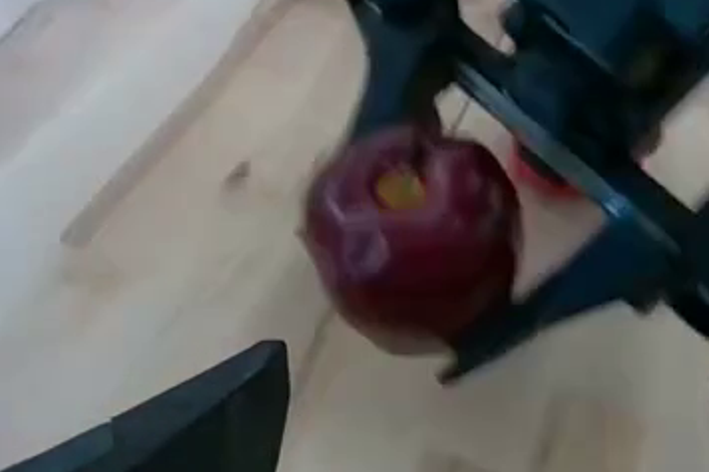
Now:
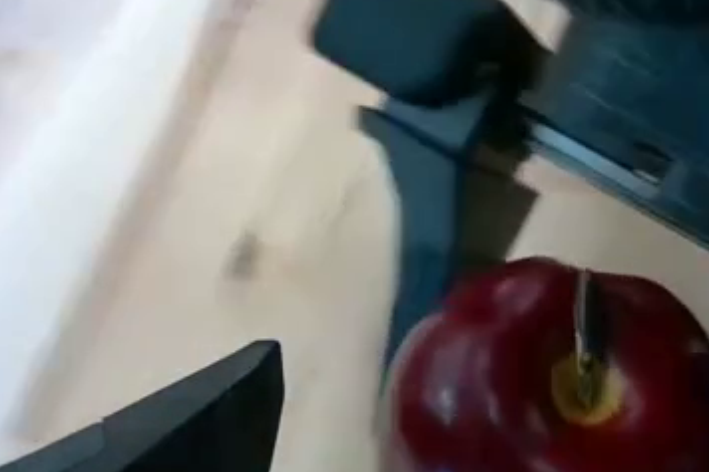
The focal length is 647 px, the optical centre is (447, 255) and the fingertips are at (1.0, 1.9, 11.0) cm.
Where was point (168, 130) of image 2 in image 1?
[206, 83]
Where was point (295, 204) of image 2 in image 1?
[281, 151]
